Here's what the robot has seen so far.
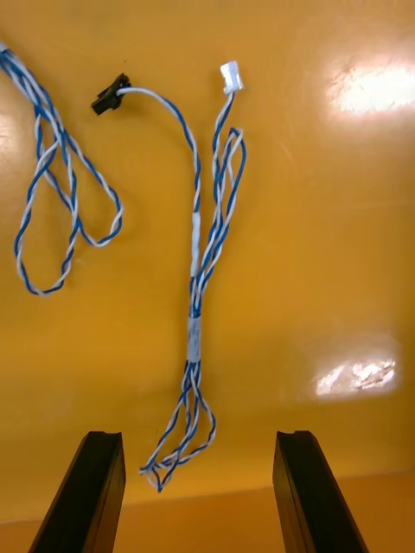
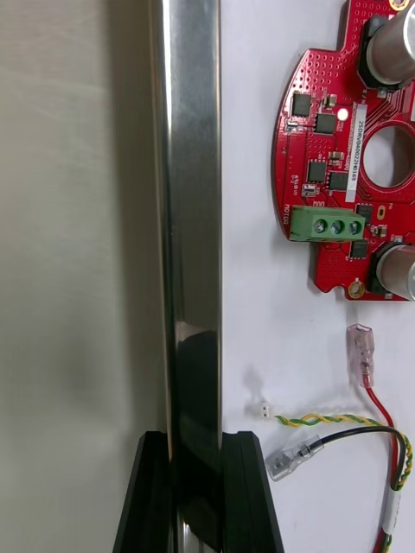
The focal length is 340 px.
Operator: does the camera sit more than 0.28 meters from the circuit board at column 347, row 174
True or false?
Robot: False.
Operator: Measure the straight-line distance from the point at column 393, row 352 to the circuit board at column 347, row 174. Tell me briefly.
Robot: I get 0.086 meters.
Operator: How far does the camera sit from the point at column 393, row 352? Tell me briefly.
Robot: 0.156 meters.
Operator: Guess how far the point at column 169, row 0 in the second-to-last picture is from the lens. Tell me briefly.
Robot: It's 0.100 meters away.
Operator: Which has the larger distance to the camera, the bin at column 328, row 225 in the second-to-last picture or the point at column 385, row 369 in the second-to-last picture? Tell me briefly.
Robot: I think the point at column 385, row 369 in the second-to-last picture.
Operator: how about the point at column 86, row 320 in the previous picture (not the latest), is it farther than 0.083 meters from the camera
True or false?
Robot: True.
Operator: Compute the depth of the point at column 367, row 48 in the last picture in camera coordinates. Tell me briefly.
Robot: The depth is 0.122 meters.
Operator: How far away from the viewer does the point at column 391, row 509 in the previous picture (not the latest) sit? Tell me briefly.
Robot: About 0.153 meters.
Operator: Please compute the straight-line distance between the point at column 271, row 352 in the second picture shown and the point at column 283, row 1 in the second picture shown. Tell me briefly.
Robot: It comes to 0.128 meters.
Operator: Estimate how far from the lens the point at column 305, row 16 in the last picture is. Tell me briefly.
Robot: Somewhere near 0.118 meters.
